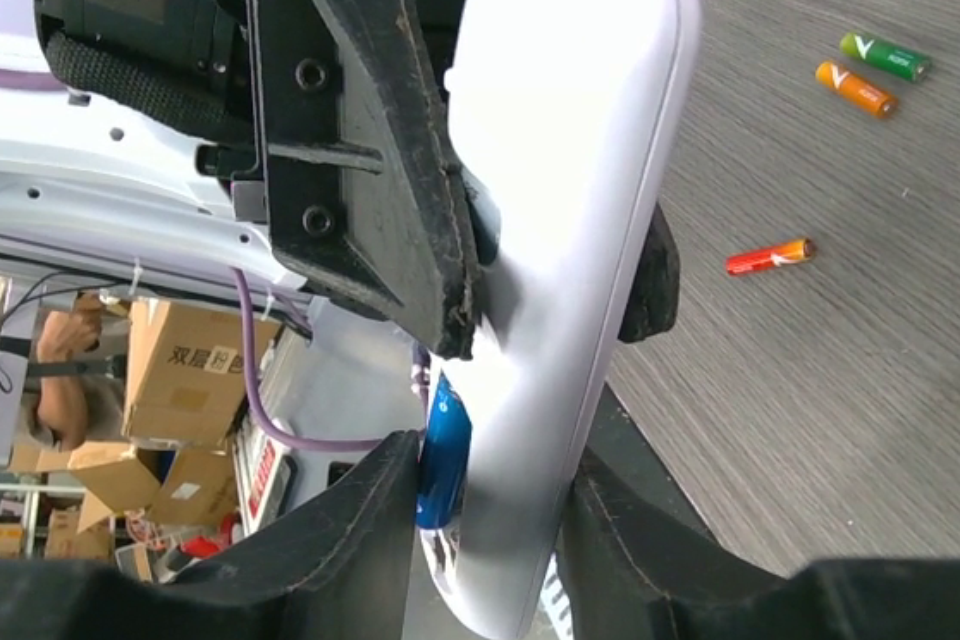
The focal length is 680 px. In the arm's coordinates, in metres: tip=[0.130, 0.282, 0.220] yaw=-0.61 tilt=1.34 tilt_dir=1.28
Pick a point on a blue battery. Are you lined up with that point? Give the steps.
Blue battery: at (443, 461)
Spot straight below the gripper: (905, 507)
Offset right in the picture ≈ 0.006 m, after correcting for the viewing angle (in raw pixels, the point is left of the landing spot)
Offset up in the picture ≈ -0.005 m, after correcting for the viewing angle (in raw pixels, the point is above the landing spot)
Picture right, in the arm's axes = (cos(yaw), sin(yaw)) = (cos(-0.61), sin(-0.61)) = (0.820, -0.573)
Picture up, in the arm's axes = (-sin(yaw), cos(yaw)) = (0.573, 0.820)
Move = offset right × picture right + offset up × picture up = 0.006 × (0.820, -0.573) + (-0.005) × (0.573, 0.820) = (0.002, -0.008) m
Target = tip + move = (0.130, 0.282) + (0.002, -0.008) = (0.132, 0.274) m
Distance to move = √(0.002² + (-0.008)²) = 0.008 m
Lined up (within 0.02 m)? 0.008 < 0.02, so yes
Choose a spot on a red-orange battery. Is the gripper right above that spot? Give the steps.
Red-orange battery: at (792, 253)
Spot straight below the gripper: (905, 507)
Offset right in the picture ≈ -0.025 m
Offset up in the picture ≈ 0.118 m
Picture right, in the arm's axes = (cos(yaw), sin(yaw)) = (cos(-0.61), sin(-0.61)) = (0.820, -0.573)
Picture up, in the arm's axes = (-sin(yaw), cos(yaw)) = (0.573, 0.820)
Move = offset right × picture right + offset up × picture up = -0.025 × (0.820, -0.573) + 0.118 × (0.573, 0.820) = (0.047, 0.111) m
Target = tip + move = (0.130, 0.282) + (0.047, 0.111) = (0.177, 0.393) m
Distance to move = √(0.047² + 0.111²) = 0.121 m
Lined up (within 0.02 m)? 0.121 ≥ 0.02, so no
